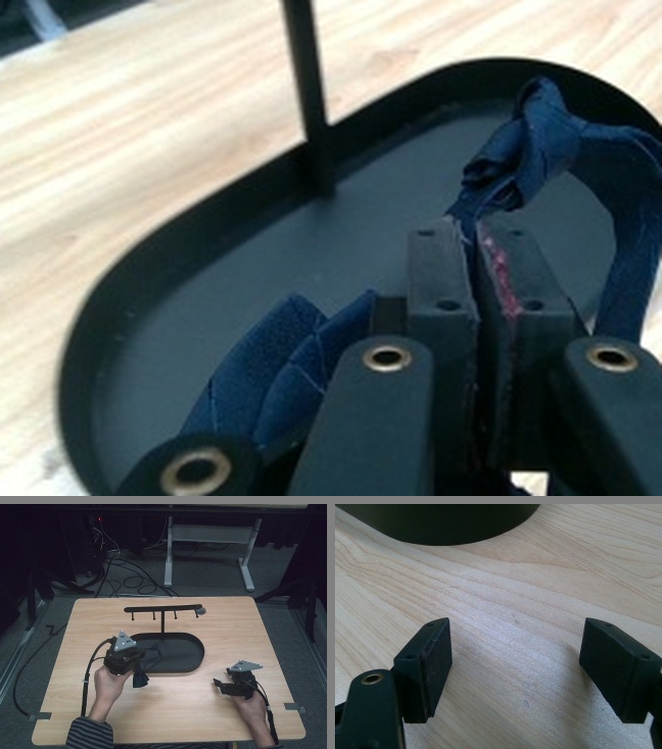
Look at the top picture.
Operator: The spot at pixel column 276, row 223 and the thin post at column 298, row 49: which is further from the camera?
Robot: spot at pixel column 276, row 223
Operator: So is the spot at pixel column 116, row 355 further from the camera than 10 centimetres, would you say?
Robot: yes
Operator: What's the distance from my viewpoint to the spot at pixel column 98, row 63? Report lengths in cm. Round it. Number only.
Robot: 39
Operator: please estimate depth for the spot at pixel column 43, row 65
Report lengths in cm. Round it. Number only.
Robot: 40
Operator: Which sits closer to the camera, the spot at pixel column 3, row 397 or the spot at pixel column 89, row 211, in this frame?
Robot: spot at pixel column 3, row 397
